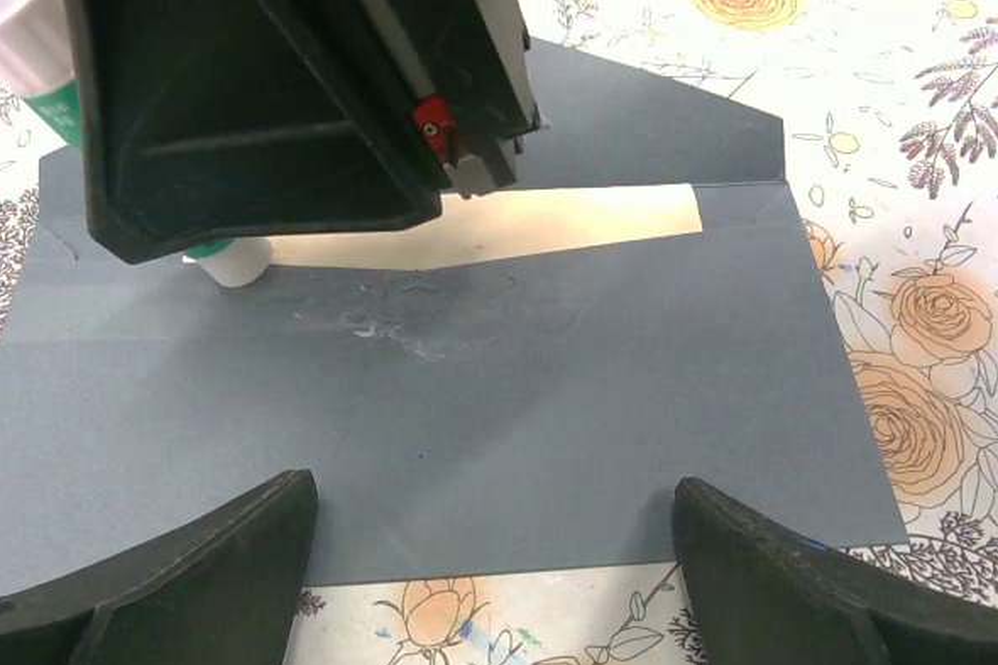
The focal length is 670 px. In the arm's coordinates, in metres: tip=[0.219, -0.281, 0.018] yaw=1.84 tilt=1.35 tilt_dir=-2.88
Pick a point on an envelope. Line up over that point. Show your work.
Envelope: pixel (503, 413)
Going straight down, the gripper lands at: (492, 498)
Error right in the image ≈ 0.002 m
Error up in the image ≈ 0.021 m
Image right, in the arm's axes = (cos(yaw), sin(yaw)) = (cos(1.84), sin(1.84)) = (-0.266, 0.964)
Image up, in the arm's axes = (-sin(yaw), cos(yaw)) = (-0.964, -0.266)
Move = error right × image right + error up × image up = 0.002 × (-0.266, 0.964) + 0.021 × (-0.964, -0.266) = (-0.021, -0.004) m
Target = tip + move = (0.219, -0.281) + (-0.021, -0.004) = (0.198, -0.285) m
Distance to move = √((-0.021)² + (-0.004)²) = 0.021 m
Already lined up (within 0.02 m)? 0.021 ≥ 0.02, so no
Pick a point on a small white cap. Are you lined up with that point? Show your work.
Small white cap: pixel (239, 261)
Going straight down, the gripper lands at: (492, 498)
Error right in the image ≈ -0.065 m
Error up in the image ≈ 0.057 m
Image right, in the arm's axes = (cos(yaw), sin(yaw)) = (cos(1.84), sin(1.84)) = (-0.266, 0.964)
Image up, in the arm's axes = (-sin(yaw), cos(yaw)) = (-0.964, -0.266)
Move = error right × image right + error up × image up = -0.065 × (-0.266, 0.964) + 0.057 × (-0.964, -0.266) = (-0.038, -0.078) m
Target = tip + move = (0.219, -0.281) + (-0.038, -0.078) = (0.181, -0.359) m
Distance to move = √((-0.038)² + (-0.078)²) = 0.087 m
Lined up (within 0.02 m)? 0.087 ≥ 0.02, so no
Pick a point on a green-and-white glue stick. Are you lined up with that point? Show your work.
Green-and-white glue stick: pixel (17, 32)
Going straight down, the gripper lands at: (492, 498)
Error right in the image ≈ -0.082 m
Error up in the image ≈ 0.054 m
Image right, in the arm's axes = (cos(yaw), sin(yaw)) = (cos(1.84), sin(1.84)) = (-0.266, 0.964)
Image up, in the arm's axes = (-sin(yaw), cos(yaw)) = (-0.964, -0.266)
Move = error right × image right + error up × image up = -0.082 × (-0.266, 0.964) + 0.054 × (-0.964, -0.266) = (-0.030, -0.093) m
Target = tip + move = (0.219, -0.281) + (-0.030, -0.093) = (0.189, -0.374) m
Distance to move = √((-0.030)² + (-0.093)²) = 0.098 m
Lined up (within 0.02 m)? 0.098 ≥ 0.02, so no
